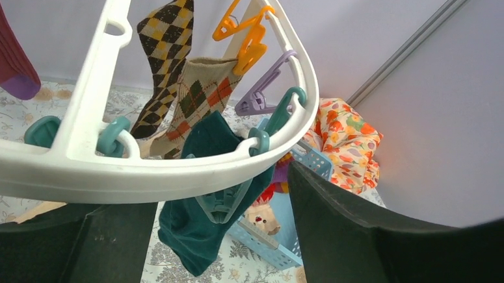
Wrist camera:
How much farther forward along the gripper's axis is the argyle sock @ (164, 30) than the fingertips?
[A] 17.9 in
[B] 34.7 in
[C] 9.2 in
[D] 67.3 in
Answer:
[C]
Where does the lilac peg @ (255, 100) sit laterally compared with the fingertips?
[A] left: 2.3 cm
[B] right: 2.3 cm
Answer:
[B]
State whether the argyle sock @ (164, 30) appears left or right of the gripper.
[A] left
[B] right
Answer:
[A]
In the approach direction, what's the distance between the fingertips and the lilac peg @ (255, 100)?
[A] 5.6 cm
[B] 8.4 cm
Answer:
[B]
